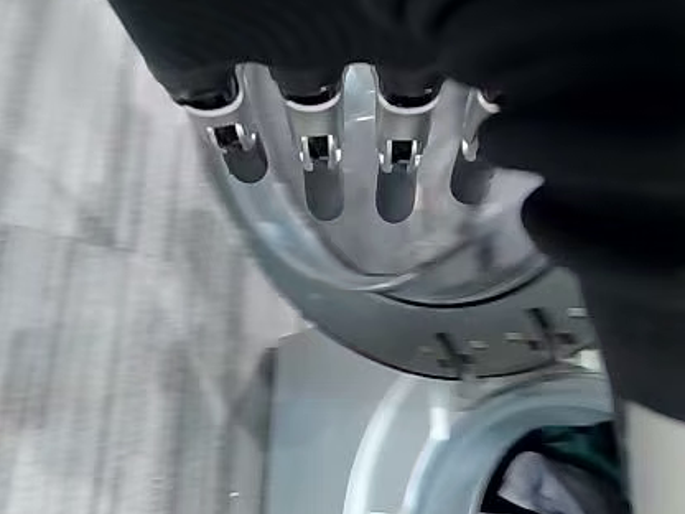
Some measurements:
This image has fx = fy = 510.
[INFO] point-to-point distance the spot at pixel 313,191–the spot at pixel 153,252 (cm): 48.0
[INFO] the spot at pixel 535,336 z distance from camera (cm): 35.2
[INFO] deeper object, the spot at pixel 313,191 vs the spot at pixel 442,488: spot at pixel 442,488
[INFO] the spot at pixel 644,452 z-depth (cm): 7.5
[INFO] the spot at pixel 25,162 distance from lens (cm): 56.0
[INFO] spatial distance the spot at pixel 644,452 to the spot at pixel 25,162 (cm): 62.8
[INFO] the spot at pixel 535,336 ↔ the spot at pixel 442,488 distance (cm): 18.4
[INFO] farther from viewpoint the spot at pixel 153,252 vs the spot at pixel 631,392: spot at pixel 153,252
